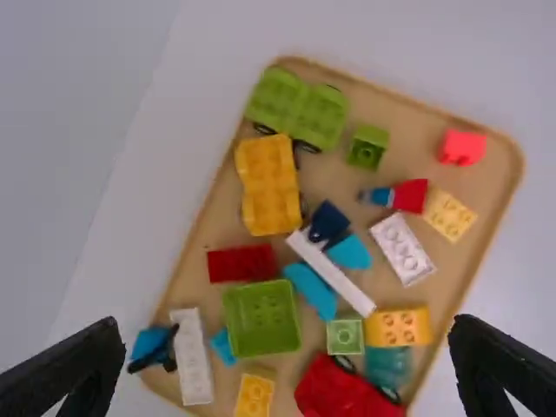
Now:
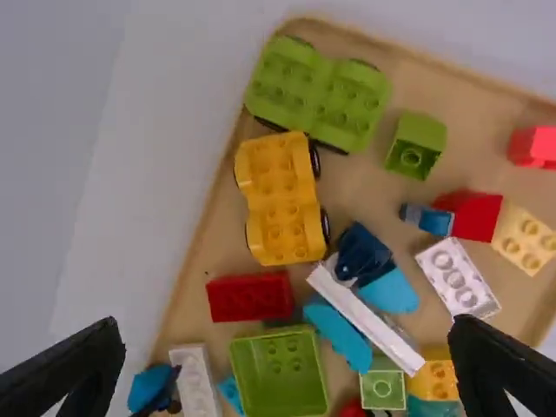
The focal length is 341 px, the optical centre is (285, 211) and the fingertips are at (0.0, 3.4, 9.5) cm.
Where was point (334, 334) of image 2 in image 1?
[306, 288]
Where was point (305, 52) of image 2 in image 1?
[290, 78]
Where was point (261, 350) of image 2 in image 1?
[248, 303]
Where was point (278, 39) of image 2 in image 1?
[272, 69]
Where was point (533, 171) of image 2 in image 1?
[453, 167]
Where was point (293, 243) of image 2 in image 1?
[277, 218]
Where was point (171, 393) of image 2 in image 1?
[169, 351]
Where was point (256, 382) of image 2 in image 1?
[243, 328]
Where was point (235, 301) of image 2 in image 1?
[230, 265]
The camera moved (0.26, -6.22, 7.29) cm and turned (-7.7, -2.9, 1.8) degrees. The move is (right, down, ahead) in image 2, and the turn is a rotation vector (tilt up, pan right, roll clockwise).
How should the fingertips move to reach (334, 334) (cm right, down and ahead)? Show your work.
In image 1: (306, 288)
Lens distortion: small
With the camera's turn undone = (306, 288) rotated by (7.7, 2.9, -1.8) degrees = (324, 240)
Shift in y = 240 − 334 = -94 px
Pixels from centre = 240 − 211 = 29 px
Depth = (focal length × move down − pixels from centre × move ahead) ÷ shift = (341 × (-6.22) − 29 × 7.29) ÷ (-94) = (-2121.02 − 211.41) ÷ (-94) = -2332.43 ÷ (-94) = 24.8 cm
Right of the camera = (x − centre x) × depth ÷ focal length = (334 − 285) × 24.8 ÷ 341 = 3.6 cm
Down from the camera = (y − centre y) × depth ÷ focal length = (334 − 211) × 24.8 ÷ 341 = 8.9 cm
Offset = (right, down, depth) − fingertips = (3.6, 8.9, 24.8) − (0.0, 3.4, 9.5) = (3.6, 5.5, 15.3) cm
Between the fingers? no
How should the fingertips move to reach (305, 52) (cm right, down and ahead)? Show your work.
In image 1: (290, 78)
Lens distortion: small
With the camera's turn undone = (290, 78) rotated by (7.7, 2.9, -1.8) degrees = (303, 21)
Shift in y = 21 − 52 = -31 px
Pixels from centre = 21 − 211 = -190 px
Depth = (focal length × move down − pixels from centre × move ahead) ÷ shift = (341 × (-6.22) − (-190) × 7.29) ÷ (-31) = (-2121.02 − (-1385.1)) ÷ (-31) = -735.92 ÷ (-31) = 23.7 cm
Right of the camera = (x − centre x) × depth ÷ focal length = (305 − 285) × 23.7 ÷ 341 = 1.4 cm
Down from the camera = (y − centre y) × depth ÷ focal length = (52 − 211) × 23.7 ÷ 341 = -11.1 cm
Offset = (right, down, depth) − fingertips = (1.4, -11.1, 23.7) − (0.0, 3.4, 9.5) = (1.4, -14.5, 14.2) cm
Between the fingers? no
